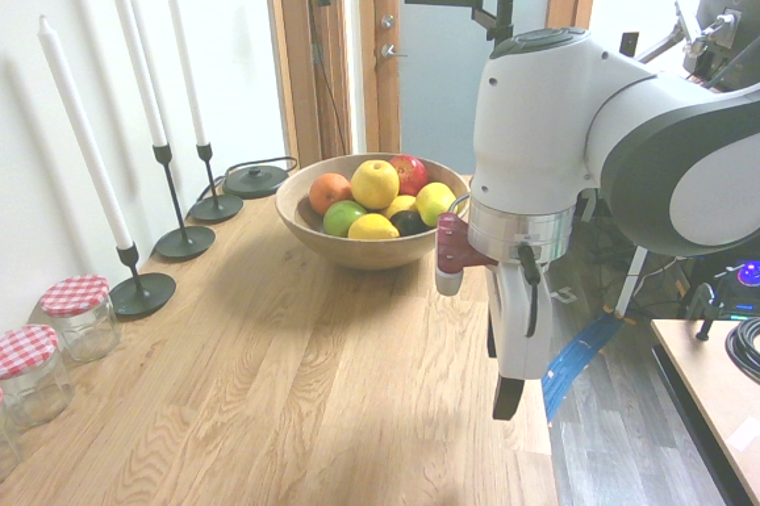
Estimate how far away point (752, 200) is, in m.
0.295
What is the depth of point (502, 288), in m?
0.417
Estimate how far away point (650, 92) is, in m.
0.357
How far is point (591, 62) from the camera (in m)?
0.368
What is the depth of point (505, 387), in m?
0.474
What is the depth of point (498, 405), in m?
0.492
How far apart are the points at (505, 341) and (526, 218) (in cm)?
9.7
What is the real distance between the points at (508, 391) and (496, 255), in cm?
13.6
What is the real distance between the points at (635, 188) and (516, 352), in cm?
15.4
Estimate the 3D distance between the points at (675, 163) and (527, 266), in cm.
13.0
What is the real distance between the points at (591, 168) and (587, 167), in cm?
1.1
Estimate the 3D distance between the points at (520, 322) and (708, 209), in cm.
14.7
